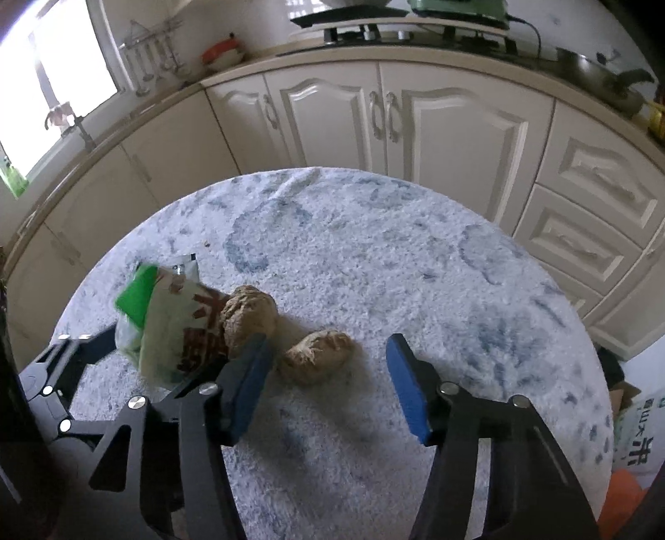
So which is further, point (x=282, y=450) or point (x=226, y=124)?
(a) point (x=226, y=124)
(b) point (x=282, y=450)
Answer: a
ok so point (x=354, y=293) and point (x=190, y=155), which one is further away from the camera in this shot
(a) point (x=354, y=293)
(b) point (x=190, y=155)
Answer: b
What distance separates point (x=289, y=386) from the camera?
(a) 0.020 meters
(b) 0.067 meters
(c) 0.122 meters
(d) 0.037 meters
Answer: c
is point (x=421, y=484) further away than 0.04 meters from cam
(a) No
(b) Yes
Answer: b
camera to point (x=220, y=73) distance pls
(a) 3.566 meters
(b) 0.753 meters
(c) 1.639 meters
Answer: b
